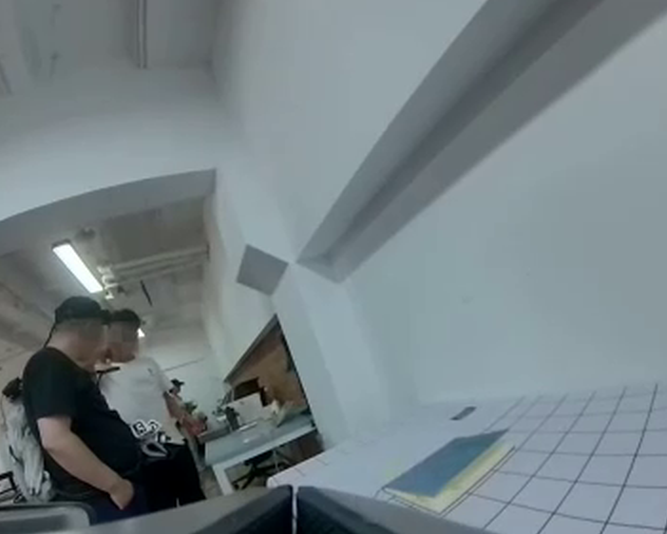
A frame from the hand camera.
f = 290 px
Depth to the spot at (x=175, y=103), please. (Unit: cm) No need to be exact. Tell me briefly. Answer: From where the picture was taken, the spot at (x=175, y=103) is about 149 cm away.
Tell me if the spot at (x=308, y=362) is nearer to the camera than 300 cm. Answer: Yes
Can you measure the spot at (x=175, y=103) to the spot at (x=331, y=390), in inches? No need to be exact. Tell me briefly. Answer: The straight-line distance between the spot at (x=175, y=103) and the spot at (x=331, y=390) is 69 in.
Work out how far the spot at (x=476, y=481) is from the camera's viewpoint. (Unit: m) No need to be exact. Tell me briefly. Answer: Seen from the camera, the spot at (x=476, y=481) lies at a depth of 0.34 m.
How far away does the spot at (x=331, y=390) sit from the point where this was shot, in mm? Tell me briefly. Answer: From where the picture was taken, the spot at (x=331, y=390) is about 1082 mm away.
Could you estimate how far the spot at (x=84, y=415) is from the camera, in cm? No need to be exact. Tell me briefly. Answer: The camera is separated from the spot at (x=84, y=415) by 65 cm.
